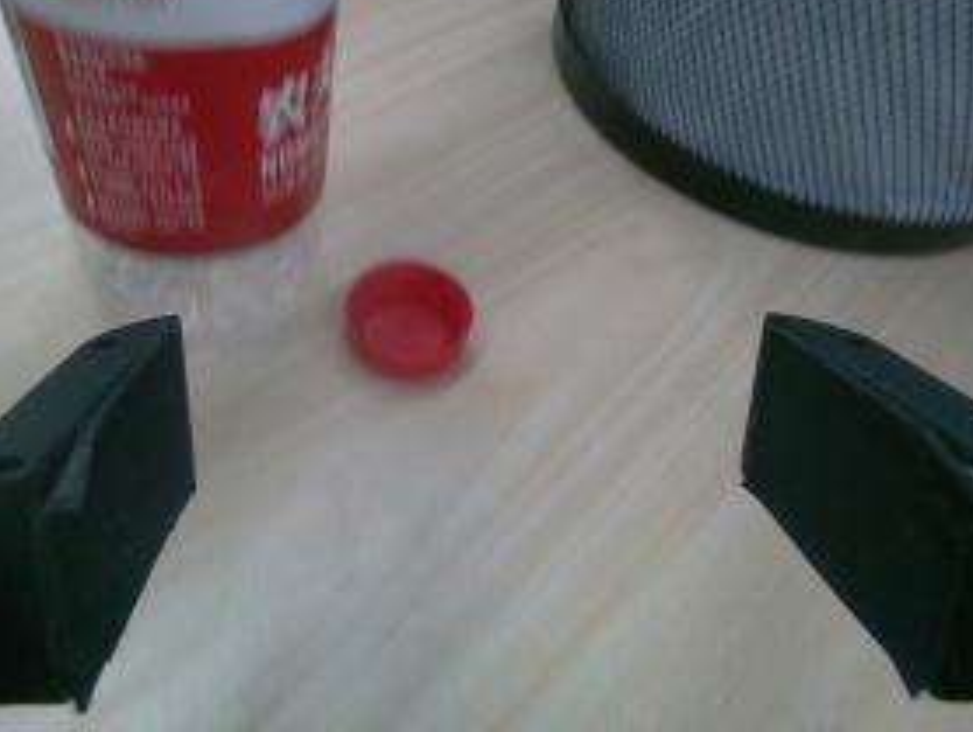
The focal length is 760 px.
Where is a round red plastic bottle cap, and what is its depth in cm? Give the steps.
Pixel: (407, 306)
Edge pixels: (348, 318), (470, 318)
Apparent size = 470 - 348 = 122 px
Real size ≈ 3.2 cm
Distance from the camera = focal length * real size / apparent size = 760 * 3.2 / 122 = 19.9 cm
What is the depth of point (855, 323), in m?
0.22
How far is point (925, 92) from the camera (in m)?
0.19
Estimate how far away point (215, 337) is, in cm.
19.7
